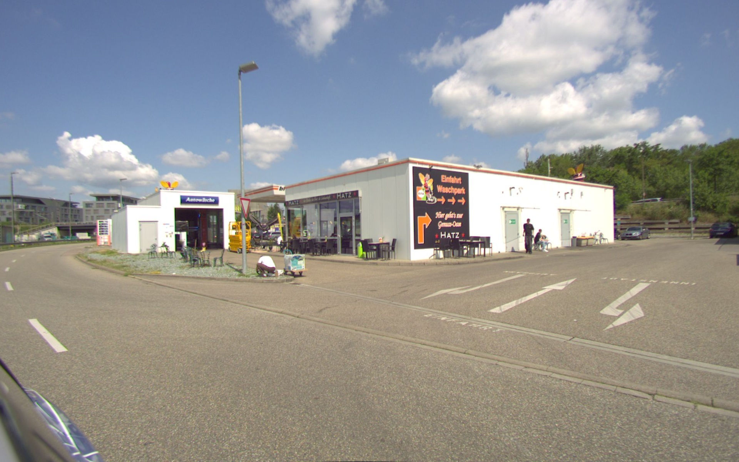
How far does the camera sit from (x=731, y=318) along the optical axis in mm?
6016

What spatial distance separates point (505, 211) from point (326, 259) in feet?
33.3

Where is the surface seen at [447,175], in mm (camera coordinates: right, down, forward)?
(3988, -2486, 18242)

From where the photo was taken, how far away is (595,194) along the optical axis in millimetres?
28647

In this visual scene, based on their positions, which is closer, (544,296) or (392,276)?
(544,296)

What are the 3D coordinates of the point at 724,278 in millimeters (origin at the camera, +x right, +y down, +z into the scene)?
(8877, 1162, 9449)

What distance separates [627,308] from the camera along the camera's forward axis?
6990 millimetres

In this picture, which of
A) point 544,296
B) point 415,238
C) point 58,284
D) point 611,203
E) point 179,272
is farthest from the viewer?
point 611,203

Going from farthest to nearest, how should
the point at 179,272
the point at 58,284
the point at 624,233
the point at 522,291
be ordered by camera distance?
the point at 624,233, the point at 179,272, the point at 58,284, the point at 522,291

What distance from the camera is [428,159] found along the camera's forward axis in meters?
17.5

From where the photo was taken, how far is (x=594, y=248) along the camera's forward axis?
24675 millimetres

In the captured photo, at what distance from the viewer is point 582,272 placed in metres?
11.8

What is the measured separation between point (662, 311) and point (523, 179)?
16858mm

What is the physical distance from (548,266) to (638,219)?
138 feet

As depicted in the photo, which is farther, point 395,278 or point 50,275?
point 50,275

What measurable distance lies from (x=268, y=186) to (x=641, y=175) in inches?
3099

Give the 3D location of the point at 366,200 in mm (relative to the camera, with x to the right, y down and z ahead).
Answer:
(168, -1441, 19124)

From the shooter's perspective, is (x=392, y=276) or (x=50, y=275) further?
(x=50, y=275)

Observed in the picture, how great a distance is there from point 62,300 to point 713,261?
65.5 feet

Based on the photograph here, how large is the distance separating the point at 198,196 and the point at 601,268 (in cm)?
2662

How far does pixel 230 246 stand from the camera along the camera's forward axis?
91.1ft

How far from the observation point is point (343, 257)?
19.9m

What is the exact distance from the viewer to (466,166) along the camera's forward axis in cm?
1918
